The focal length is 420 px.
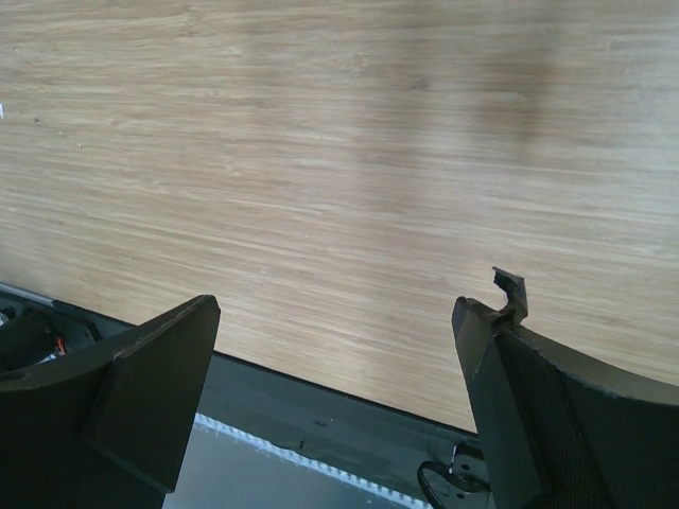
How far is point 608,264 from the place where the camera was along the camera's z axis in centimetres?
20.9

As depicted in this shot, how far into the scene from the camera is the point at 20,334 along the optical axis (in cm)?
47.6

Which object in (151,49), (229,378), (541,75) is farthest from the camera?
(229,378)

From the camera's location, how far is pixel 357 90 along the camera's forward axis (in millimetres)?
219

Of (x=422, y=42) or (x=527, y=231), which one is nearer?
(x=422, y=42)

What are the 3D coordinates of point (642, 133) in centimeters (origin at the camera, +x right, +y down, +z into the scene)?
(13.0, -5.2, 17.7)

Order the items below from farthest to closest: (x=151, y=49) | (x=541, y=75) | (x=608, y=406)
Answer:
(x=151, y=49), (x=541, y=75), (x=608, y=406)

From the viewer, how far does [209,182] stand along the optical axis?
0.30m

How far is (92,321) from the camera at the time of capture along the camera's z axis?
47.5 centimetres

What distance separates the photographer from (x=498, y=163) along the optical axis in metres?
0.21

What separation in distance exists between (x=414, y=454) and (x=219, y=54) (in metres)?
0.33

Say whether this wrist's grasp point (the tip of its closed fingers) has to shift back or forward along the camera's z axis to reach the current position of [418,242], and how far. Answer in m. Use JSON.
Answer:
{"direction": "forward", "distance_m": 0.100}

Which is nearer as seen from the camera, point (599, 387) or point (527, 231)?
point (599, 387)

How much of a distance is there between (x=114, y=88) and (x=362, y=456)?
0.36 meters

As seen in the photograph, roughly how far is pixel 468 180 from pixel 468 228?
0.03 metres

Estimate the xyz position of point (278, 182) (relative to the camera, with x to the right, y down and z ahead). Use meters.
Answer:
(-0.041, -0.046, 0.270)

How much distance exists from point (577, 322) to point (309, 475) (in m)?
0.33

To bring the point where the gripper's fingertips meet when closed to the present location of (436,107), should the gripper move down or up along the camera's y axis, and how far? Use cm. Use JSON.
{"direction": "up", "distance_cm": 9.1}

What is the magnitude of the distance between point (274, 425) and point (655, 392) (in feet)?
1.32

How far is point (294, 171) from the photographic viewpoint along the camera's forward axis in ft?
0.85

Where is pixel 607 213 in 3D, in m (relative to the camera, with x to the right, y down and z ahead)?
(0.128, -0.019, 0.198)

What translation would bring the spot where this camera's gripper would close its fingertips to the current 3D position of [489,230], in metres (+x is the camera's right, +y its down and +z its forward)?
(0.084, -0.031, 0.078)

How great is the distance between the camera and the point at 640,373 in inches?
9.12

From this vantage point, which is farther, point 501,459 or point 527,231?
point 527,231

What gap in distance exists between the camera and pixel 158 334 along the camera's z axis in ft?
0.34

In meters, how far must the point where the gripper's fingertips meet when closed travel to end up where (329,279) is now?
0.14

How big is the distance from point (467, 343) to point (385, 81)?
0.460 ft
